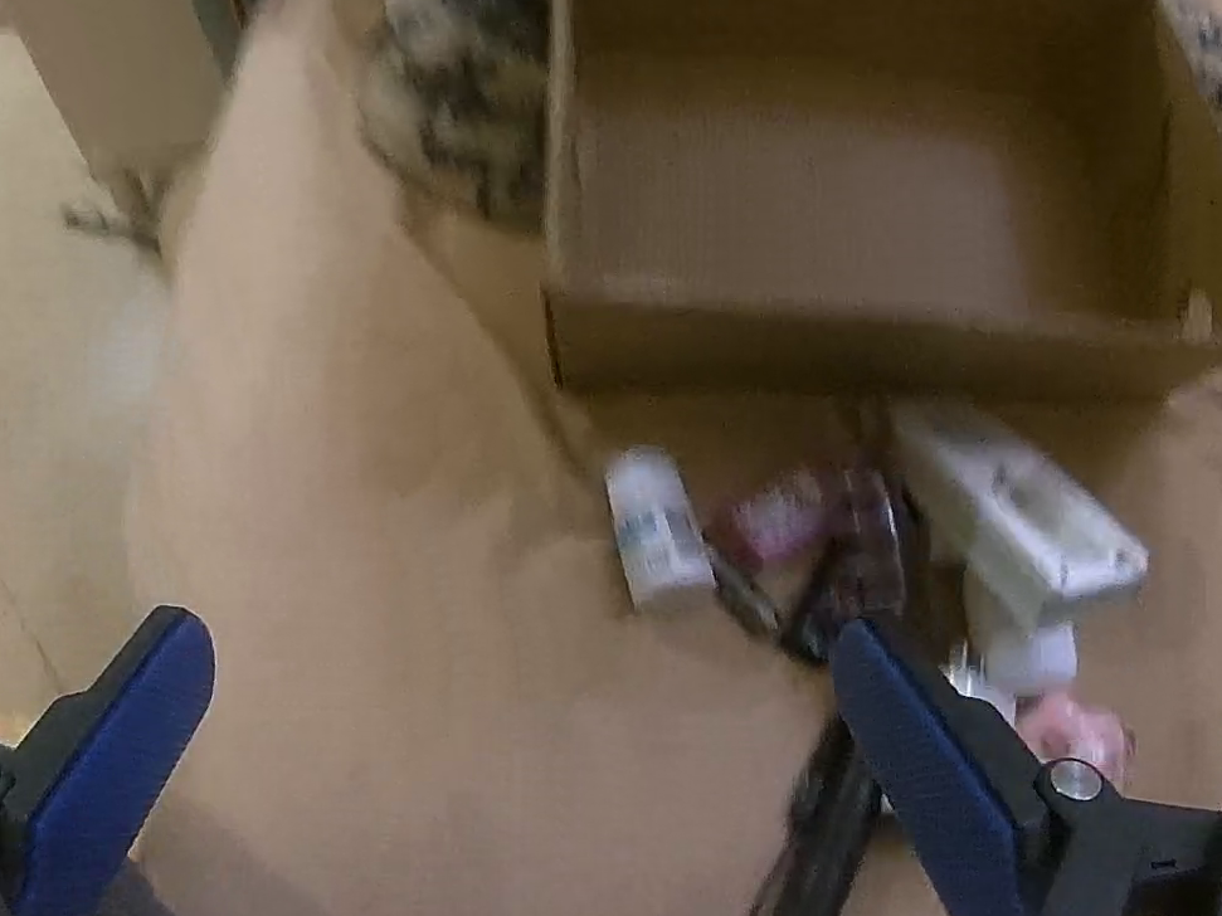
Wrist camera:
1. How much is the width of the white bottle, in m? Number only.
0.025
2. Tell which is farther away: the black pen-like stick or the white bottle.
white bottle
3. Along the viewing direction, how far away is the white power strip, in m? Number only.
0.177
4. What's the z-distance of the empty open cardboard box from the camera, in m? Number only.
0.202
